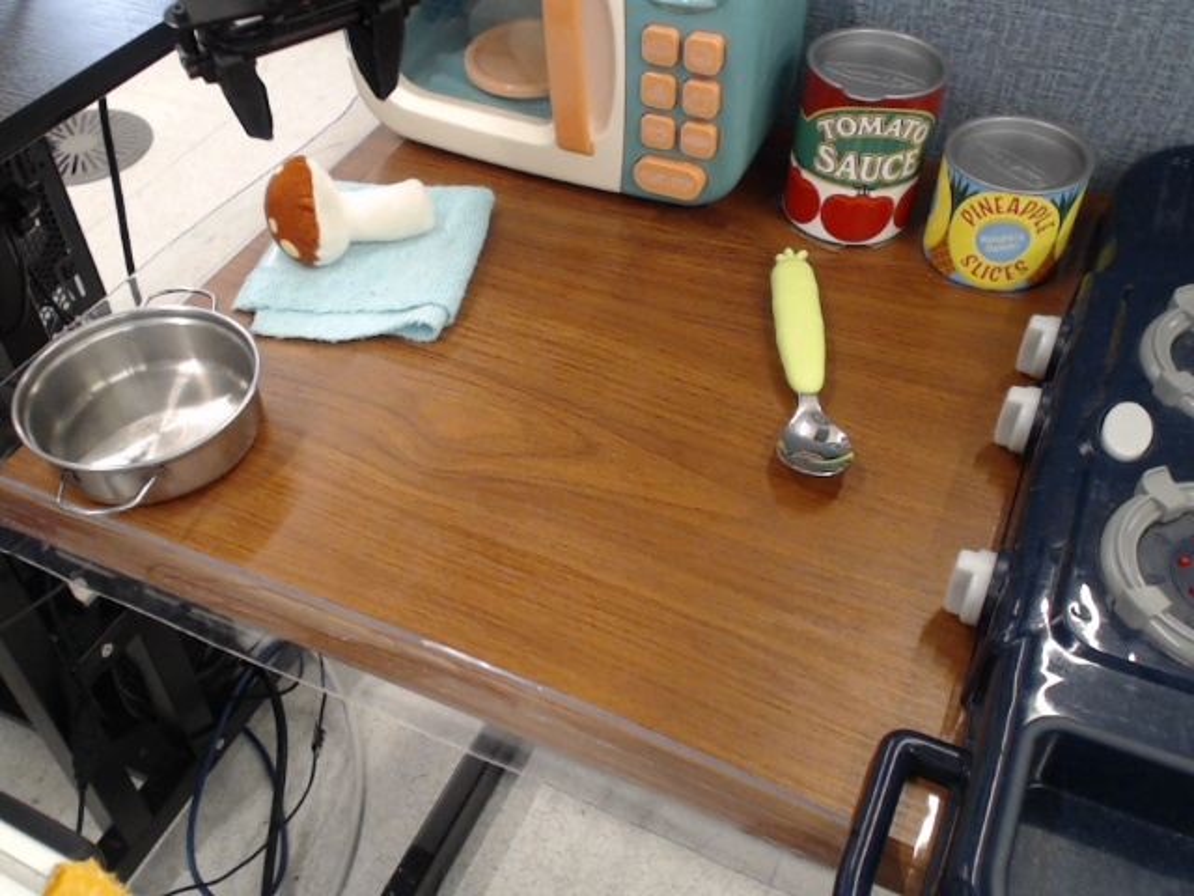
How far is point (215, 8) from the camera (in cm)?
43.8
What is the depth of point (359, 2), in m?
0.47
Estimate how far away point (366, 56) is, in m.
0.50
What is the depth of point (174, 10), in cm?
43.6
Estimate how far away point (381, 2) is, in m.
0.47
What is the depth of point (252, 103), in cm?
47.2
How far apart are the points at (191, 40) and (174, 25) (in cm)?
1.1
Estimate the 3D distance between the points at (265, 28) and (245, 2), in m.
0.02
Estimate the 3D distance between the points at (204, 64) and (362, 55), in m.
0.08
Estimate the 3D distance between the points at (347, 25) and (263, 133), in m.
0.06
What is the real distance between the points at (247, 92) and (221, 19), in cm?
3.4
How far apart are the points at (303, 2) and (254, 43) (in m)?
0.03
